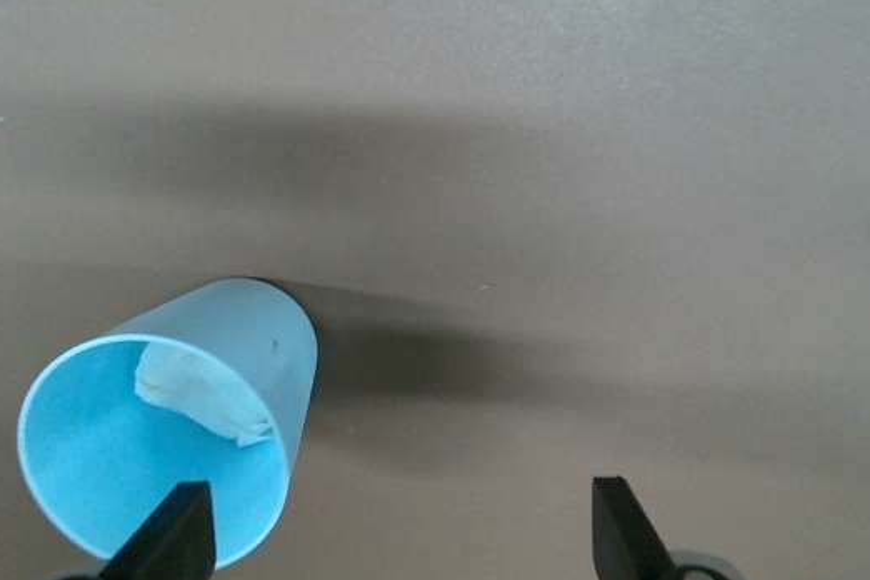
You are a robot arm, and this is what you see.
* **the small light-blue tapered cup at (100, 450) lateral offset from jaws:** Left 10.3 cm.
* **tool tip to the small light-blue tapered cup at (100, 450) along axis:** 4.8 cm.
